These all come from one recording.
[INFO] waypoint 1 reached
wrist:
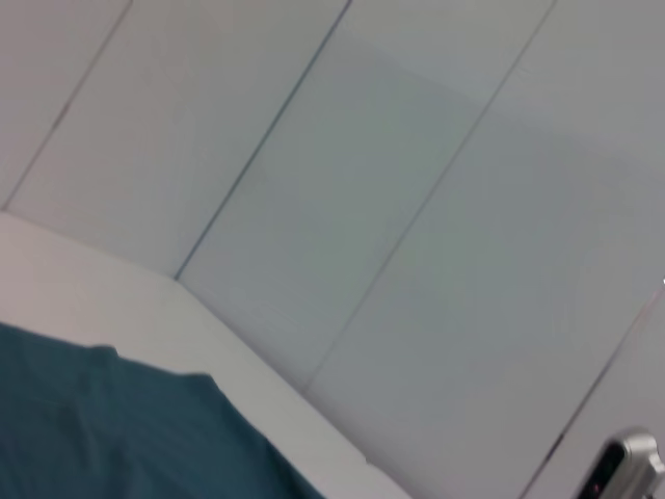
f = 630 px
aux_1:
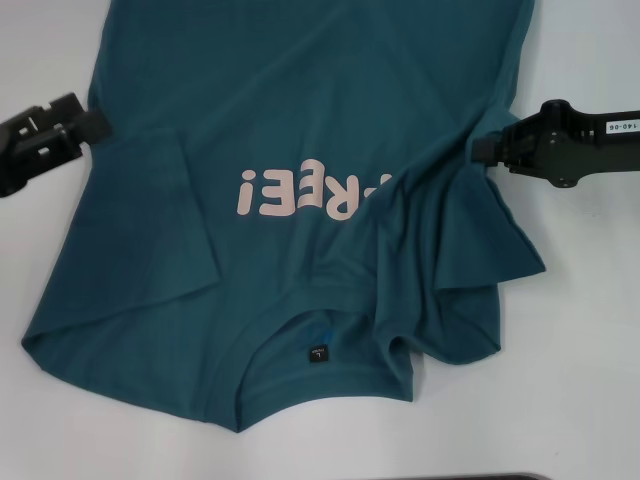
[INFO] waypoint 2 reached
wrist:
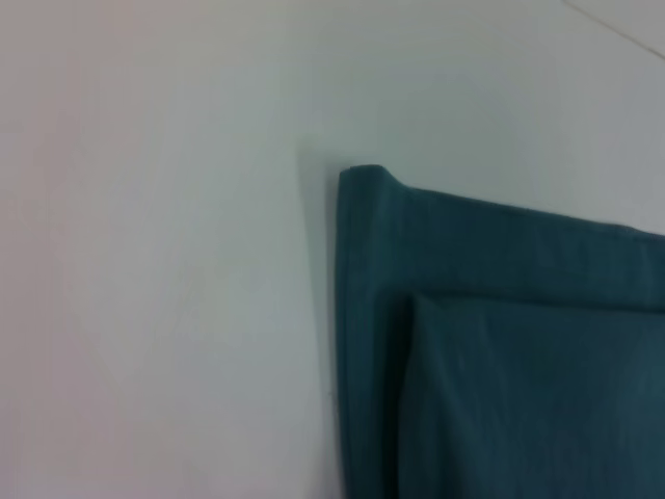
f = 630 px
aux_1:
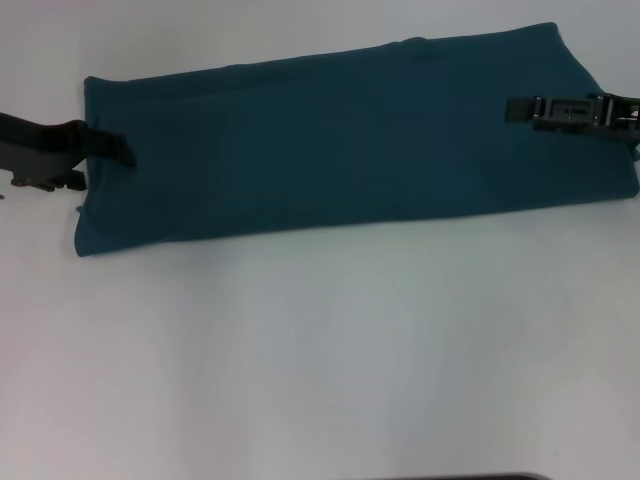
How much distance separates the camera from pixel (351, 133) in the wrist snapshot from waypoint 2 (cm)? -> About 24.0 centimetres.
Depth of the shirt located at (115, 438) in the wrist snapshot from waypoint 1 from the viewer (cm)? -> Its depth is about 54.9 centimetres.
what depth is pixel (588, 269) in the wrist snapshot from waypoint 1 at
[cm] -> Somewhere near 91.3 centimetres.
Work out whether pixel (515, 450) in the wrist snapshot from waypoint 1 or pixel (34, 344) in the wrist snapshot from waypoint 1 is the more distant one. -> Pixel (515, 450) in the wrist snapshot from waypoint 1, it's more distant.
